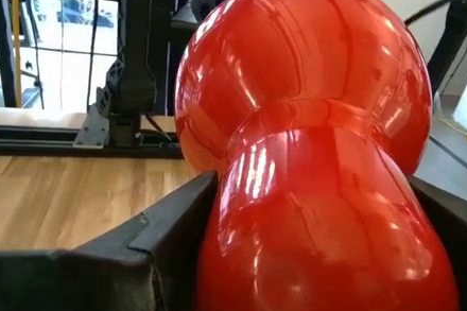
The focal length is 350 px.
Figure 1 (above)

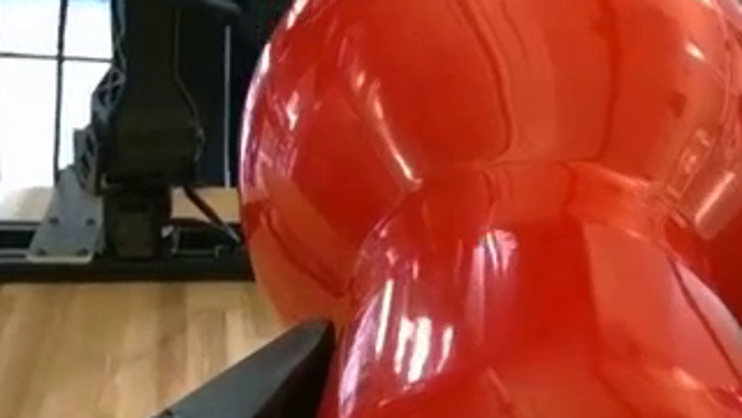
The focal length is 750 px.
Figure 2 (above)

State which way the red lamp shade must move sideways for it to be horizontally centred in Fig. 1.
Left.
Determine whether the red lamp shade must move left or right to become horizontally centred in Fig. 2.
Left.
